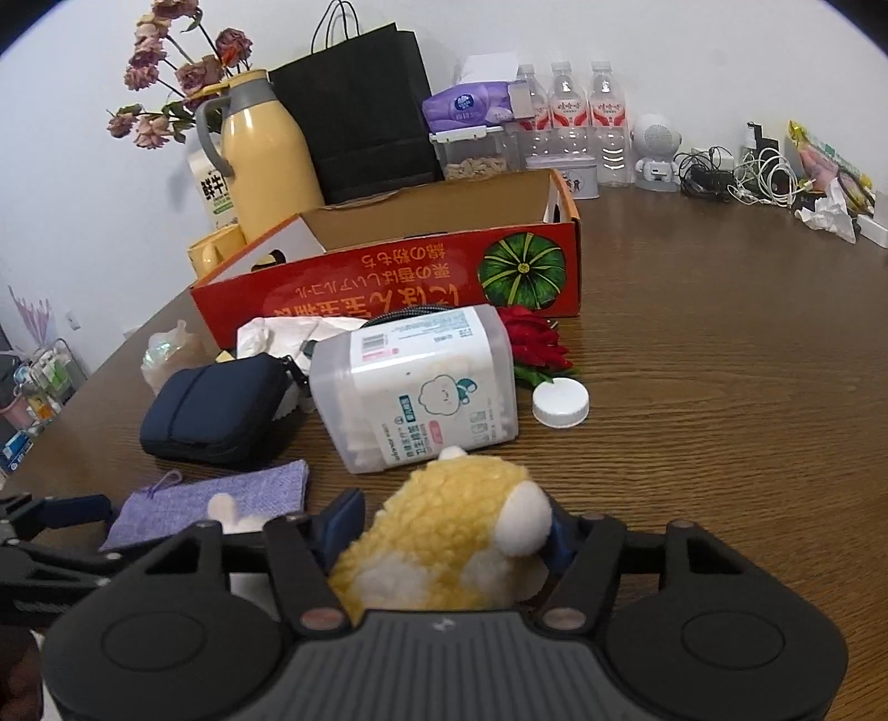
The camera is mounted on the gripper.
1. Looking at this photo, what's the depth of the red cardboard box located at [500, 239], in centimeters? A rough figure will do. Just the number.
25
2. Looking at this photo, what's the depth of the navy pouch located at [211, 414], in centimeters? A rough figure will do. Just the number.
21
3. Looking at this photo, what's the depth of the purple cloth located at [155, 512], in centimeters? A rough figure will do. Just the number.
20
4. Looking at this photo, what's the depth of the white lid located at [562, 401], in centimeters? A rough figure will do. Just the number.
20
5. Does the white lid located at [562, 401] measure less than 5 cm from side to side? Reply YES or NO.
YES.
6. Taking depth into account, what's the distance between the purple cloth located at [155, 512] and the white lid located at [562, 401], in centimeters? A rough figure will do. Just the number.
25
